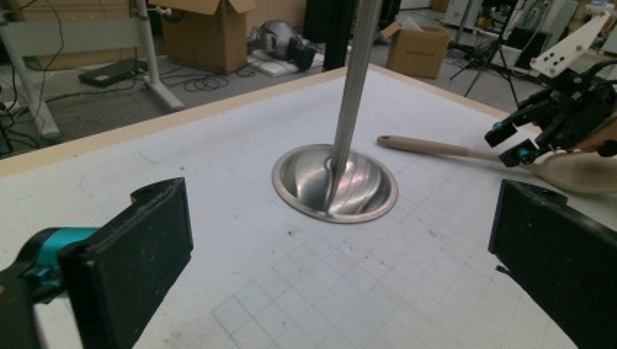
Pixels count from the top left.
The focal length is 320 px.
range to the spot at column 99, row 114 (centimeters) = 164.3
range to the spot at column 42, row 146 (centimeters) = 135.8
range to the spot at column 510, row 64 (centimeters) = 306.0
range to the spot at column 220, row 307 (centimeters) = 23.7
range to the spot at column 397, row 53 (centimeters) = 266.7
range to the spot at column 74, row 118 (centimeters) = 158.9
